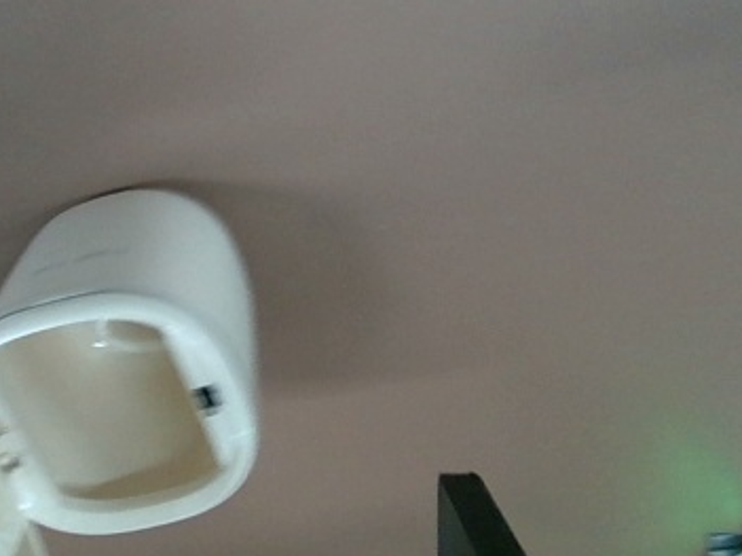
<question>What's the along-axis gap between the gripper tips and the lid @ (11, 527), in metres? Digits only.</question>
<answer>0.235</answer>
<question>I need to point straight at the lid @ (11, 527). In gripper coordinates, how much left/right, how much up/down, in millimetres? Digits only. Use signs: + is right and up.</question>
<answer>-115, -149</answer>
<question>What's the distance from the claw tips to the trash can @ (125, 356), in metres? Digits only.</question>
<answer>0.287</answer>
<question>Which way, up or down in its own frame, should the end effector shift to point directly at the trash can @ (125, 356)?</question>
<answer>down</answer>
